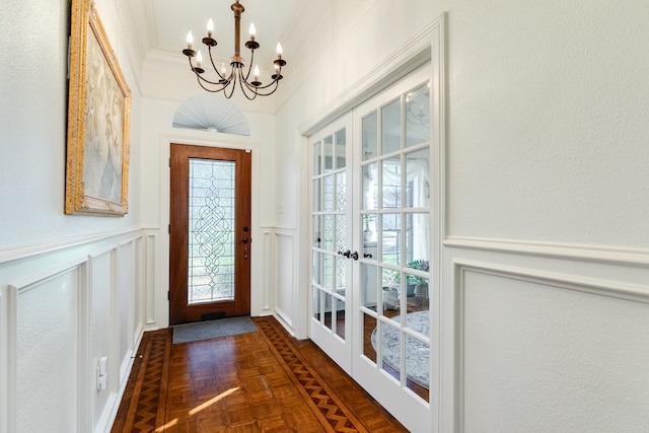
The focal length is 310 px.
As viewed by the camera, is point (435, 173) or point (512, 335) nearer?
point (512, 335)

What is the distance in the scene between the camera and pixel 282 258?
11.3 ft

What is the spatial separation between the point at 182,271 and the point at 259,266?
0.81 metres

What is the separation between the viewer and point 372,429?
167 centimetres

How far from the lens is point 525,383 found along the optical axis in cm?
107

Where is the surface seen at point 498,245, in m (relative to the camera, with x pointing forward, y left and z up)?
(1.11, -0.62, -0.10)

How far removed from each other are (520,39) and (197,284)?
3374 mm

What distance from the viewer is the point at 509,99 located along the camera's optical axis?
1.10 meters

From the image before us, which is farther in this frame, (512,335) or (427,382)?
(427,382)

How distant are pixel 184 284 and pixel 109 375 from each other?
1562 millimetres

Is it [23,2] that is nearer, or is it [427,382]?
[23,2]

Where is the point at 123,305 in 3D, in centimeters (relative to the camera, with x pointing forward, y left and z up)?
(215, 139, -61)

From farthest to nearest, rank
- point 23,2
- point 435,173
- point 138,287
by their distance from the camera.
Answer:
point 138,287 → point 435,173 → point 23,2

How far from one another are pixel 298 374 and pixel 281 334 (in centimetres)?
82

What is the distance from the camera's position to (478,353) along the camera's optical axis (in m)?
1.23

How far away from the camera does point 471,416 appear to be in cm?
126

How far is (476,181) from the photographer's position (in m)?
1.22

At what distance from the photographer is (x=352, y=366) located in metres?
2.19

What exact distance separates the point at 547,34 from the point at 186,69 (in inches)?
128

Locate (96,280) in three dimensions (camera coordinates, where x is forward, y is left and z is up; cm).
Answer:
(152, 110, -31)

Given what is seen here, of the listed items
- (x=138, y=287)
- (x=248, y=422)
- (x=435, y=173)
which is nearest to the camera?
(x=435, y=173)

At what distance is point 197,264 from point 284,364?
1.56m

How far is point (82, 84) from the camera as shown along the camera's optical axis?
121cm
